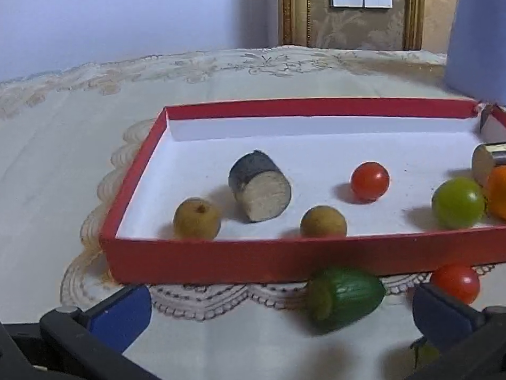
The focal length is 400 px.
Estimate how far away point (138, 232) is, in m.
0.236
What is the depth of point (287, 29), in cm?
86.3
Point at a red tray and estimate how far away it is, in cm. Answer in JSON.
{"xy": [319, 139], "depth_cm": 34.3}
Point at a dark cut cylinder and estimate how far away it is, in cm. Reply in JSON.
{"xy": [259, 187], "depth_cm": 23.6}
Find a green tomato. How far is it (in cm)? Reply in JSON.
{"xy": [458, 202], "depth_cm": 22.8}
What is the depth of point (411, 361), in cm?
16.2
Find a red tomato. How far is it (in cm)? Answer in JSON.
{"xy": [369, 182], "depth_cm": 25.8}
